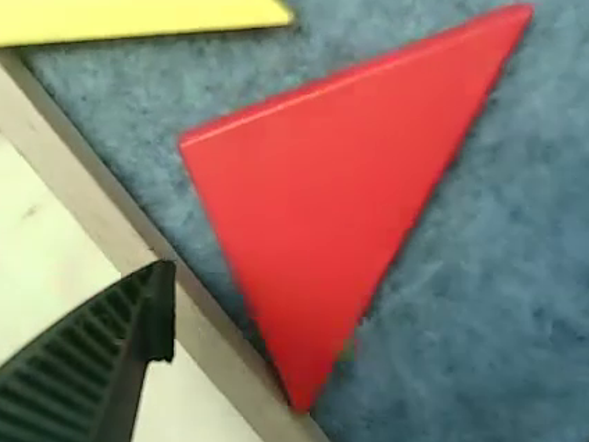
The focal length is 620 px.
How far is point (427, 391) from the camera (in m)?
0.144
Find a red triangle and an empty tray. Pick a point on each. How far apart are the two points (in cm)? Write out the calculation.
Red triangle: at (350, 189), depth ≈ 12.2 cm
Empty tray: at (74, 161), depth ≈ 12.9 cm
Gap across the image ≈ 5.6 cm
Depth gap = 12.9 - 12.2 = 0.7 cm
Total distance = √(gap across the image² + depth gap²) = √(5.6² + 0.7²) = 5.6 cm
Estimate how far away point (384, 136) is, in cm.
11.7
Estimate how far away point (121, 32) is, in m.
0.120
